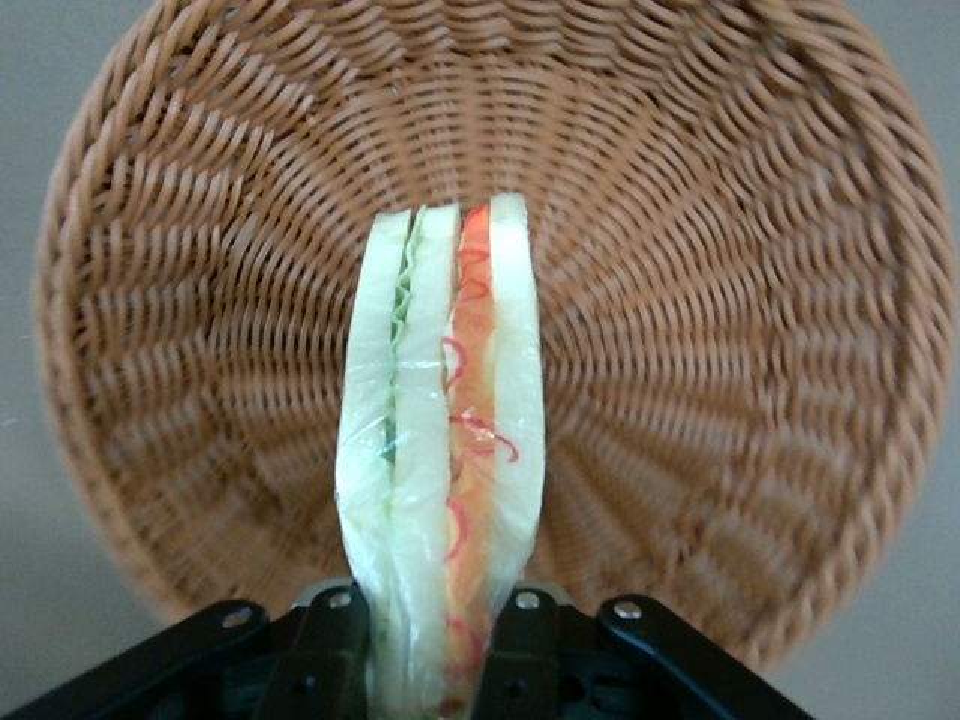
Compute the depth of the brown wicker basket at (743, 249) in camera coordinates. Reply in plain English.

0.221 m, roughly.

